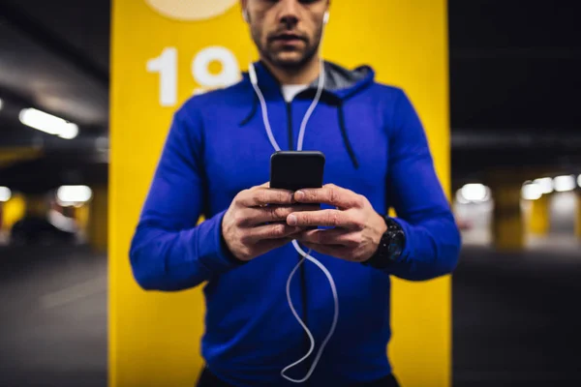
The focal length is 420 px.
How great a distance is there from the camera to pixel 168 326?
1.82 m

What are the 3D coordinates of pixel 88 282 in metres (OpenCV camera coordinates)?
(-4.58, 2.01, 9.62)

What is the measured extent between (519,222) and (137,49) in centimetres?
1867

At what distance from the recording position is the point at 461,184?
2405 cm

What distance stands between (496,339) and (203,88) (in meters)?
5.00

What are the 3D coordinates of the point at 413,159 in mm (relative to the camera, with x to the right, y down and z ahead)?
(292, -81, 1004)

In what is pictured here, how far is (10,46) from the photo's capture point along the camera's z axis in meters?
5.47

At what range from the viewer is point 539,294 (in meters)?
7.71

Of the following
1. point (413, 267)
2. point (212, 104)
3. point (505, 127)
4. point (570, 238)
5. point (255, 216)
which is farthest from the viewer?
point (570, 238)

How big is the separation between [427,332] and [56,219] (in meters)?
33.4

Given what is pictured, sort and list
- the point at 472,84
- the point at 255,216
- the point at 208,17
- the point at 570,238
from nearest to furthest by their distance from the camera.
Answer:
1. the point at 255,216
2. the point at 208,17
3. the point at 472,84
4. the point at 570,238

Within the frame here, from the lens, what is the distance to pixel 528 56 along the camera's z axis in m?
6.02

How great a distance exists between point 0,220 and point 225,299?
38202mm

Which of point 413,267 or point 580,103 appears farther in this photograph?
point 580,103

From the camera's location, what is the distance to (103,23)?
4785mm

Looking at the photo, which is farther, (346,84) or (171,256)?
(346,84)

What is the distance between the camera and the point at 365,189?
97 cm

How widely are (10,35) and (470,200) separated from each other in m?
33.9

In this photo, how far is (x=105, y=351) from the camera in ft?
15.9

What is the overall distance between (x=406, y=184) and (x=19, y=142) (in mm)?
11724

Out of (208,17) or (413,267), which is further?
(208,17)

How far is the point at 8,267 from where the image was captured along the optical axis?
11.7 metres

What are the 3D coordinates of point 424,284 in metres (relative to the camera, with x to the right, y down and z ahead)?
(0.58, 0.39, 1.82)
